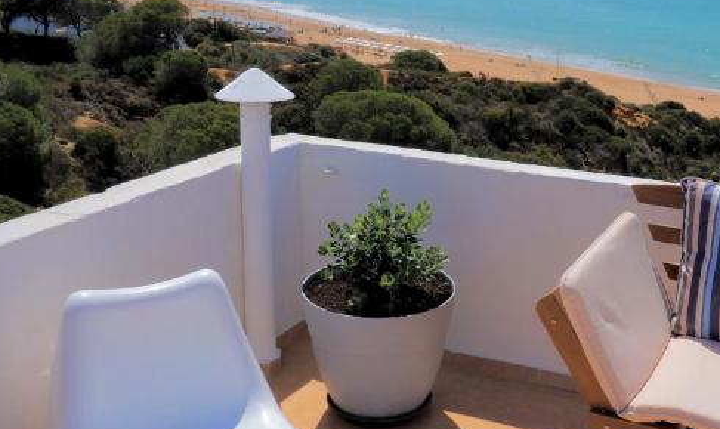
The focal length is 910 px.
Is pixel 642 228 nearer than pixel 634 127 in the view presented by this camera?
Yes

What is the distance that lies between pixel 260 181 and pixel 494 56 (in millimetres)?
26539

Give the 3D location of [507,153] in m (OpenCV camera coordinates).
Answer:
(2.59, -1.08, 15.83)

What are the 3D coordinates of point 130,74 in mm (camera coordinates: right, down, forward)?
(-5308, -3279, 23012)

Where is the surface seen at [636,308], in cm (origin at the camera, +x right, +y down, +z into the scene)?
(76, 26, 244)

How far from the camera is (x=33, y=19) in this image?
25.5m

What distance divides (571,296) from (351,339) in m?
1.01

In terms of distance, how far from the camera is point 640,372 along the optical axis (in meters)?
2.33

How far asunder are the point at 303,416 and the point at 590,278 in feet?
4.41

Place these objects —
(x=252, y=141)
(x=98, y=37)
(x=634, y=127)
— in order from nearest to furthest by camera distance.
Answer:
(x=252, y=141)
(x=634, y=127)
(x=98, y=37)

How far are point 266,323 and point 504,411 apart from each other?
3.07 ft

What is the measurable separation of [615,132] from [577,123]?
2.85ft

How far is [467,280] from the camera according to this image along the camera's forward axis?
348 cm

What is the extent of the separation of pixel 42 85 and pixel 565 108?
10.9 meters

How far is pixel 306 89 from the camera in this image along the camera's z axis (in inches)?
669

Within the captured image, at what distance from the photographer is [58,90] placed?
2072 cm

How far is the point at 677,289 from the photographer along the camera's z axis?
267cm

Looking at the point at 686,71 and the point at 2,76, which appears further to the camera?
the point at 686,71

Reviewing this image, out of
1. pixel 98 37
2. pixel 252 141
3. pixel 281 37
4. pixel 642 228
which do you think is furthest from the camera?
pixel 281 37

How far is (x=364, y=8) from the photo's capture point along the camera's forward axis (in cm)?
3954

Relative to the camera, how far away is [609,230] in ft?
8.38

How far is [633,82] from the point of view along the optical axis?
25452 millimetres

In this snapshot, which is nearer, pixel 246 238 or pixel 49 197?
pixel 246 238
